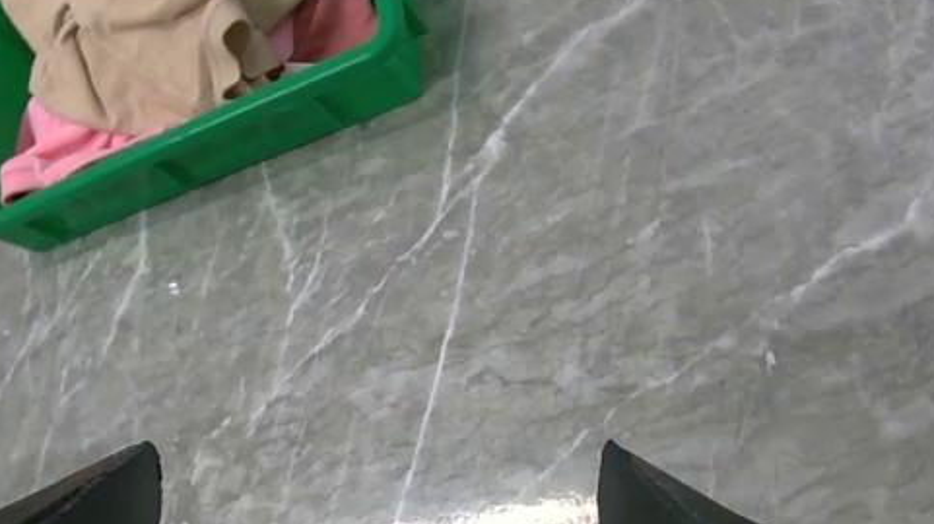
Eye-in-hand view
Input: Do you know how far the fingertips are from the tan cloth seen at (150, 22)? No need to be exact. Spell it out.
Output: seventeen inches
Input: remaining fingertip advance to the green tray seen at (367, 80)? No need to be exact. Spell it out.
Output: twelve inches
Input: In this wrist-cam shot, is the green tray on the left or the right side of the fingers?
Output: left
